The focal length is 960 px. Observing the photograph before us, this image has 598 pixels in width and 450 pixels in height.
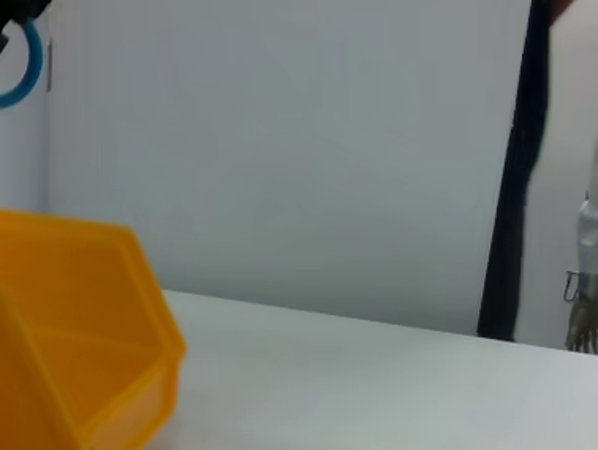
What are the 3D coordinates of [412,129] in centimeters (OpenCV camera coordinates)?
(9.2, -7.8, 81.2)

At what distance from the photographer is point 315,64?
2.683 feet

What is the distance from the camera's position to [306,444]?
54.3 centimetres

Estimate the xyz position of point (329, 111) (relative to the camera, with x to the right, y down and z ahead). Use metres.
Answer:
(0.025, -0.095, 0.823)

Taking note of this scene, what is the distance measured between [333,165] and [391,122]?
6.0 centimetres

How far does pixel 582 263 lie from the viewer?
235.2cm

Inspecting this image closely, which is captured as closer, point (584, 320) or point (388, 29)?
point (388, 29)

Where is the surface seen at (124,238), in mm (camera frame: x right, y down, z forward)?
(-90, 7, 492)

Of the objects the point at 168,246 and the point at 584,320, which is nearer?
the point at 168,246

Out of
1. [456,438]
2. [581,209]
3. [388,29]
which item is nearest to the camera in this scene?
[456,438]

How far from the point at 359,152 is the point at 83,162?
255 mm

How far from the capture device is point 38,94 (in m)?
0.86

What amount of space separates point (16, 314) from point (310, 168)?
49.0cm

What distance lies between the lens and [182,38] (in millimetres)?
837

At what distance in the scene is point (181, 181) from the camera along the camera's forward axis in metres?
0.86

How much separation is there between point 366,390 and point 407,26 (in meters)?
0.31

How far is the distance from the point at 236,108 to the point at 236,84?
0.066ft

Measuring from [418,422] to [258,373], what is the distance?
4.60 inches

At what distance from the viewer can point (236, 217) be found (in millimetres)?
857

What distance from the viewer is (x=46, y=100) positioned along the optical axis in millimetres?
873

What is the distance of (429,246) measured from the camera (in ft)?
2.71

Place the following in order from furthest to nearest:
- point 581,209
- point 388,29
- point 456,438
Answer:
point 581,209
point 388,29
point 456,438

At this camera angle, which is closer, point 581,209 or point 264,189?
point 264,189
